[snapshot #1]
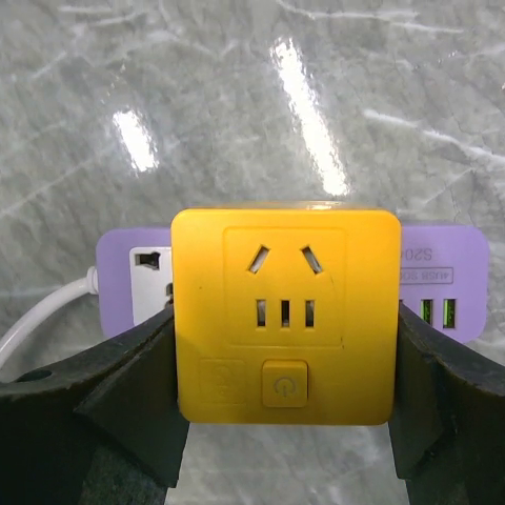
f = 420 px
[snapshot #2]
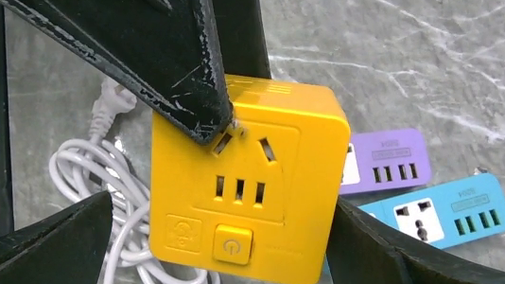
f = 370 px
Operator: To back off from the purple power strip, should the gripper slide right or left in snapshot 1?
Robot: Left
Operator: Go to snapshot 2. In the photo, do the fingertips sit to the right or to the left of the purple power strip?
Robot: Left
